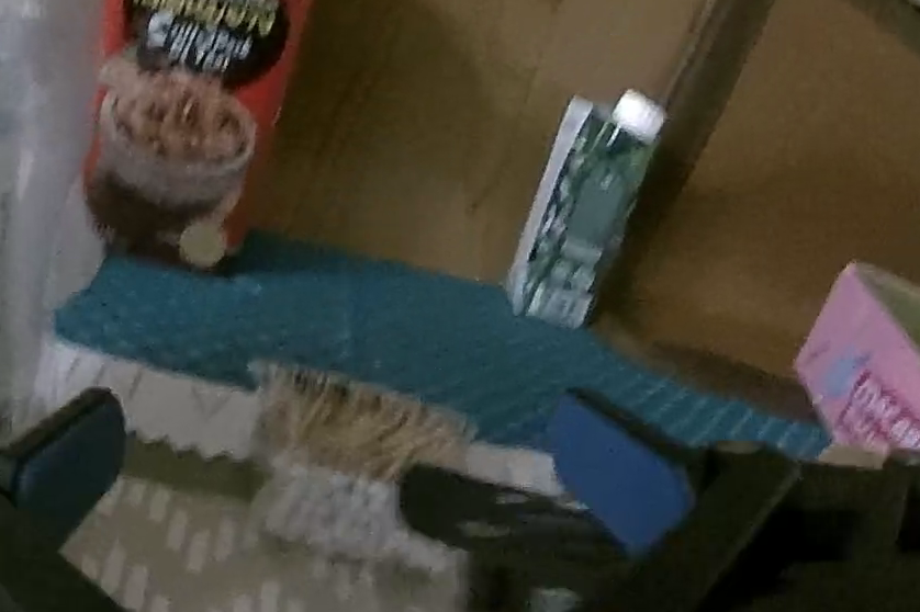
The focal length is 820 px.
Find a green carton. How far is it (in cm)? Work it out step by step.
Pixel: (594, 203)
Opposite edges: (538, 188), (628, 221)
Span in the image = √((628 - 538)² + (221 - 188)²) = 96 px
Actual span ≈ 5.2 cm
Depth = focal length · actual span / span in the image = 820 · 5.2 / 96 = 44.4 cm
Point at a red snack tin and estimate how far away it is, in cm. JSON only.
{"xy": [210, 38], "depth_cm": 32.8}
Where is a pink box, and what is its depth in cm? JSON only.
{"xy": [890, 378], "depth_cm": 32.2}
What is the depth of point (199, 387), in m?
0.27
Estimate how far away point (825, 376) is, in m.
0.39
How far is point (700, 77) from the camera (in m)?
0.46
